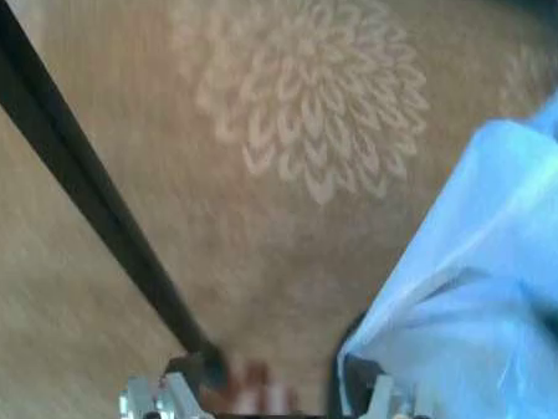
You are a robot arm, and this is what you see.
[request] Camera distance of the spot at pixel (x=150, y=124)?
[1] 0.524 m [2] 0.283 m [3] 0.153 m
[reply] [1] 0.524 m
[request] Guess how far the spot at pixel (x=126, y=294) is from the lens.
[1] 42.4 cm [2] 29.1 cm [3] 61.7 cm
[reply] [1] 42.4 cm
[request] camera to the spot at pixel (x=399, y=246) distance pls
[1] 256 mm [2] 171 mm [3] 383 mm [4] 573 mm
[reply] [4] 573 mm
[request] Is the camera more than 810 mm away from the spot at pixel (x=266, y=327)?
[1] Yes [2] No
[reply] [2] No
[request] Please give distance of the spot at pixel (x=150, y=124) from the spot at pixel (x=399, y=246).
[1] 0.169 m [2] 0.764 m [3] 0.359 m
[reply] [3] 0.359 m
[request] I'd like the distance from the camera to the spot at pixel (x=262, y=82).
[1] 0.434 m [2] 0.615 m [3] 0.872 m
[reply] [2] 0.615 m
